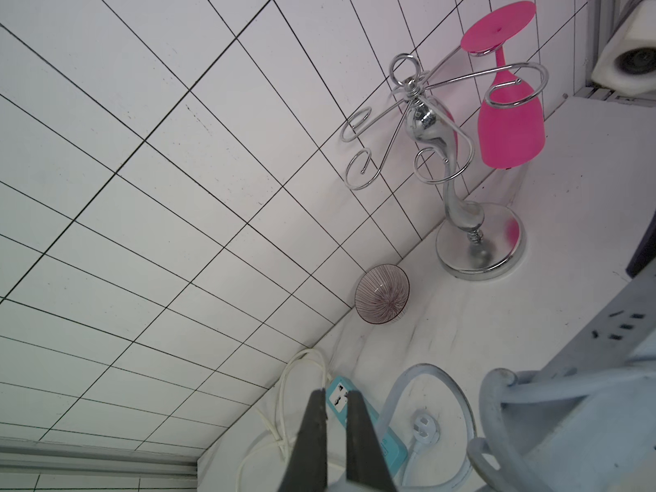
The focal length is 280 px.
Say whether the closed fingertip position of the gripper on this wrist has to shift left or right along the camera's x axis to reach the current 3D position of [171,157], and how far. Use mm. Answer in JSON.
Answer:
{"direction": "left", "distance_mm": 197}

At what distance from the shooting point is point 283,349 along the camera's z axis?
0.60 metres

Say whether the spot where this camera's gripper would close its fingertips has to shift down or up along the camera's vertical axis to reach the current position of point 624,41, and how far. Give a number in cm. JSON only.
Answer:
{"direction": "up", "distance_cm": 15.0}

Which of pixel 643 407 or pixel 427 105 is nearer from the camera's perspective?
pixel 643 407

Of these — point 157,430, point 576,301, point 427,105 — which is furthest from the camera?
point 157,430

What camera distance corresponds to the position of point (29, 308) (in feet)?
1.22

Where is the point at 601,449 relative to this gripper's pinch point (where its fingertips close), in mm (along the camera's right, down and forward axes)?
(103, 22, 8)

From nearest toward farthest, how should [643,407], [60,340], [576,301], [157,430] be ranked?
[643,407]
[576,301]
[60,340]
[157,430]

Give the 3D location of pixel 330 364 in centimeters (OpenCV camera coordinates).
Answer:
(0.7, 21.9, 54.6)

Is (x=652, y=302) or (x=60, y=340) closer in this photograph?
(x=652, y=302)

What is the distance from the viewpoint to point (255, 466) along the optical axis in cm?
53.2

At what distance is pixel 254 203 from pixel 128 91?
184 millimetres

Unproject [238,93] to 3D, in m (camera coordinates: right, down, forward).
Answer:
(-0.110, -0.175, 0.342)

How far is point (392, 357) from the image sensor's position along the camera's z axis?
0.48m

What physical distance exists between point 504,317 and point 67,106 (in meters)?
0.60

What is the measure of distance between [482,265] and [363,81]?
329 mm

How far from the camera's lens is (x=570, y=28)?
471mm

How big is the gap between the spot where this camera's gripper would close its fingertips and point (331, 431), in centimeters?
46.0

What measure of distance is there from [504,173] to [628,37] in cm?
44.4

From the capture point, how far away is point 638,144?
0.42 metres

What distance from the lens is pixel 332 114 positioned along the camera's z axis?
0.40m

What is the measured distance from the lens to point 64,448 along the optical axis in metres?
0.49

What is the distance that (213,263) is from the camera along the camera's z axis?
1.449 feet

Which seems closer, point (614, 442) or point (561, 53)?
point (614, 442)

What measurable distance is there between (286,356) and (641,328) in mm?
587

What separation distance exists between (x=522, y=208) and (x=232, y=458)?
724 mm

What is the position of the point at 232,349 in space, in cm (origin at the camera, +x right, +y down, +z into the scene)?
(-18.7, 19.0, 54.4)
